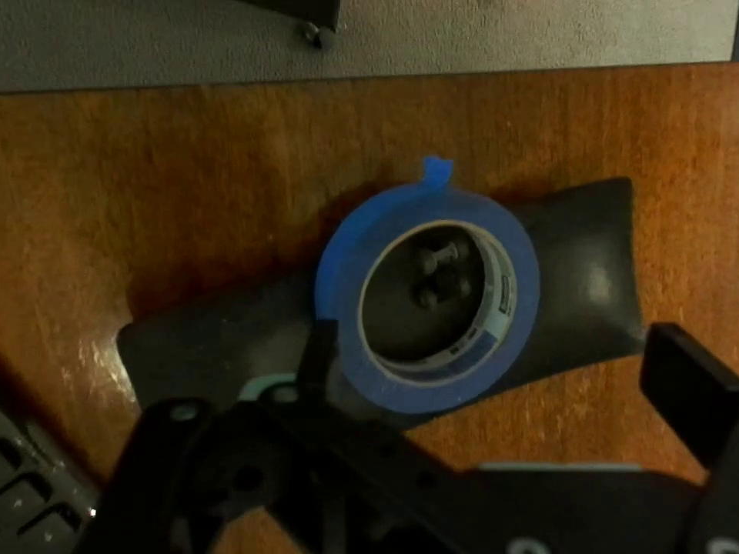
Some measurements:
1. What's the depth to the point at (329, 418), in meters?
Approximately 0.105 m.
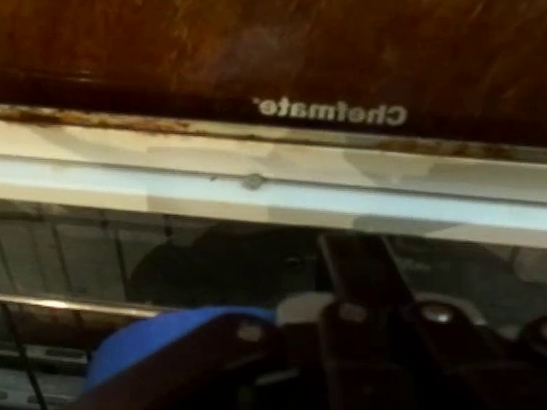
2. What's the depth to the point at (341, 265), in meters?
Approximately 0.151 m.
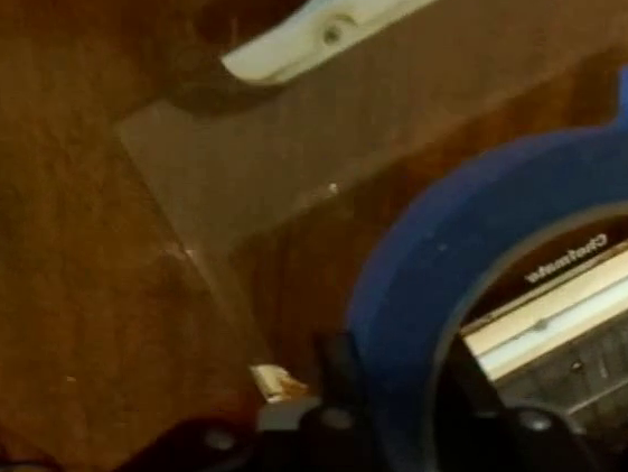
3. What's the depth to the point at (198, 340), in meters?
Approximately 0.350 m.
